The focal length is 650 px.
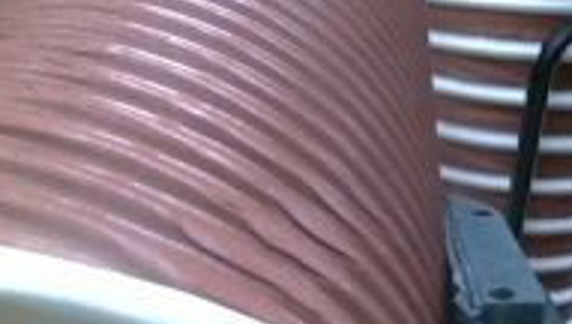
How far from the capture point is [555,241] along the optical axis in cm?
21.0

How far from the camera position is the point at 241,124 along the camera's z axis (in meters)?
0.068

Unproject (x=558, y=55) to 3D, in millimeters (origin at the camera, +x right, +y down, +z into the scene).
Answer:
(77, -30, 179)

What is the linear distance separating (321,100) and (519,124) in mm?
138

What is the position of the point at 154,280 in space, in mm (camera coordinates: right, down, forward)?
(-10, 9, 53)

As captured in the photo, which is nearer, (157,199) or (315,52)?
(157,199)

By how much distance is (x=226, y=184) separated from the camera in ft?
0.204

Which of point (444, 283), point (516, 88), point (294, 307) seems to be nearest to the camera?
point (294, 307)

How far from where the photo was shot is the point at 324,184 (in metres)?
0.069

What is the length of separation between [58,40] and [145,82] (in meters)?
0.011

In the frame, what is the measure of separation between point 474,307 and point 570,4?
0.140 metres

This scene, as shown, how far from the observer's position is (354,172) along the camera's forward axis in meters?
0.074

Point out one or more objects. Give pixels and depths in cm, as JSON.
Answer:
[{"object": "cup", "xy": [178, 106], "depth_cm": 6.6}]

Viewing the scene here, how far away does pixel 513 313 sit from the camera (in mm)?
73

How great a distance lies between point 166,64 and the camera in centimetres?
6.9

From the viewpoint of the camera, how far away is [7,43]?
7.2cm

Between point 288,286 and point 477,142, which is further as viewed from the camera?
point 477,142

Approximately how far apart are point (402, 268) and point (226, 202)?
0.91 inches
